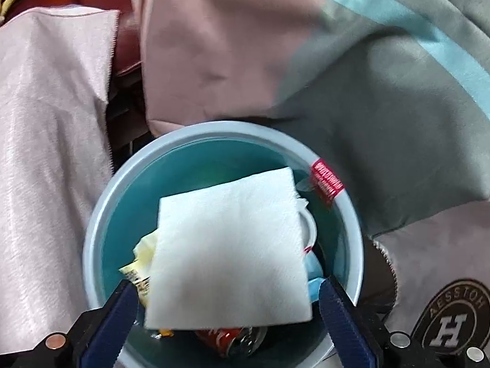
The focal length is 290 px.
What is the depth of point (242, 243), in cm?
23.0
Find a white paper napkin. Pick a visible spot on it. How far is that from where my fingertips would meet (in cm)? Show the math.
Where the fingertips would meet: at (232, 288), depth ≈ 12.9 cm
White paper napkin: at (227, 265), depth ≈ 22.5 cm
Ahead = object depth − fingertip depth = 22.5 − 12.9 = 9.6 cm
Right of the fingertips ≈ -0.3 cm
Down from the fingertips ≈ 0.8 cm
Straight-line distance = √(ahead² + right² + down²) = √(9.6² + (-0.3)² + 0.8²) = 9.6 cm
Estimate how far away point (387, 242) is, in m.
0.245
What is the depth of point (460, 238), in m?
0.155
